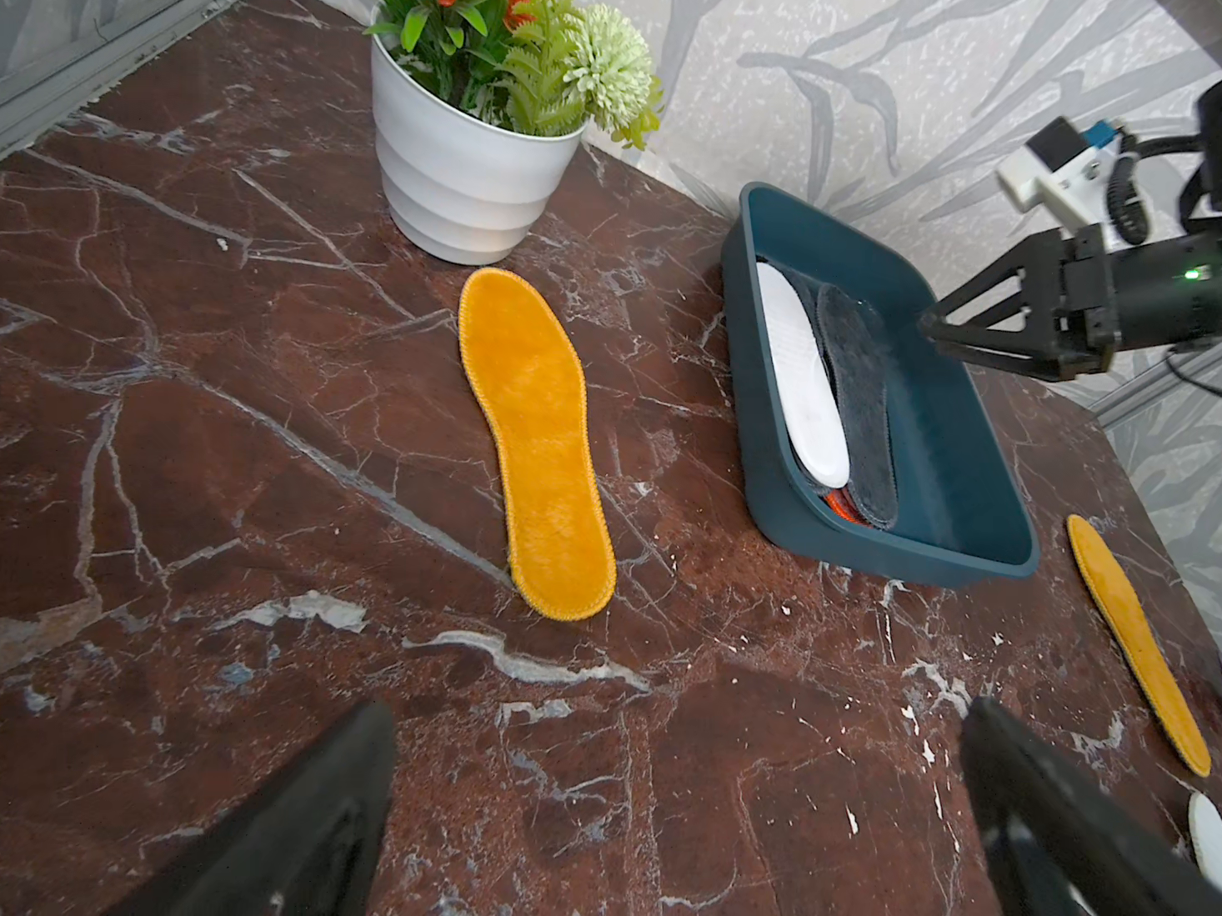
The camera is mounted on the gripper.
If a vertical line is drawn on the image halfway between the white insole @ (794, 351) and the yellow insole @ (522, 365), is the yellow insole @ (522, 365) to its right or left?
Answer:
left
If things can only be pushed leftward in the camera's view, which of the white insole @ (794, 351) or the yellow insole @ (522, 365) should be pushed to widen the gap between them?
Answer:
the yellow insole
